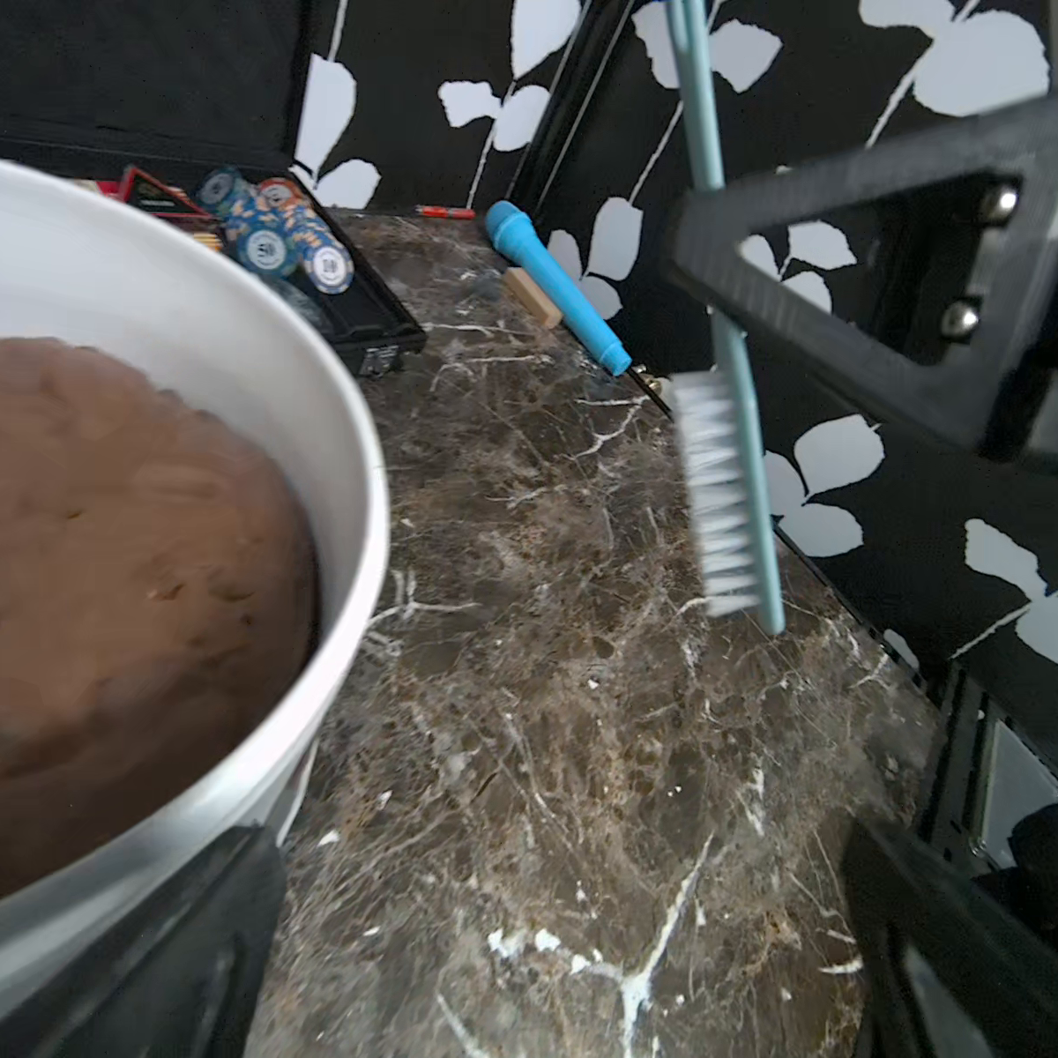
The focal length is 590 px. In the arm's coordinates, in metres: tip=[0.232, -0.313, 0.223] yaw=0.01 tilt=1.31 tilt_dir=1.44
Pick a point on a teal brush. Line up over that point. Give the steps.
Teal brush: pixel (718, 431)
Going straight down, the gripper lands at: (305, 1037)
Error right in the image ≈ 0.031 m
Error up in the image ≈ 0.090 m
Image right, in the arm's axes = (cos(yaw), sin(yaw)) = (cos(0.01), sin(0.01)) = (1.000, 0.010)
Image up, in the arm's axes = (-sin(yaw), cos(yaw)) = (-0.010, 1.000)
Move = error right · image right + error up · image up = 0.031 · (1.000, 0.010) + 0.090 · (-0.010, 1.000) = (0.030, 0.090) m
Goal = tip + move = (0.232, -0.313) + (0.030, 0.090) = (0.262, -0.223) m
Length of the move = √(0.030² + 0.090²) = 0.095 m
Lined up before moving (within 0.02 m)? 0.095 ≥ 0.02, so no
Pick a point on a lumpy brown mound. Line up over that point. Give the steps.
Lumpy brown mound: pixel (25, 567)
Going straight down, the gripper lands at: (305, 1037)
Error right in the image ≈ -0.121 m
Error up in the image ≈ 0.073 m
Image right, in the arm's axes = (cos(yaw), sin(yaw)) = (cos(0.01), sin(0.01)) = (1.000, 0.010)
Image up, in the arm's axes = (-sin(yaw), cos(yaw)) = (-0.010, 1.000)
Move = error right · image right + error up · image up = -0.121 · (1.000, 0.010) + 0.073 · (-0.010, 1.000) = (-0.122, 0.072) m
Goal = tip + move = (0.232, -0.313) + (-0.122, 0.072) = (0.110, -0.241) m
Length of the move = √((-0.122)² + 0.072²) = 0.142 m
Lined up before moving (within 0.02 m)? 0.142 ≥ 0.02, so no
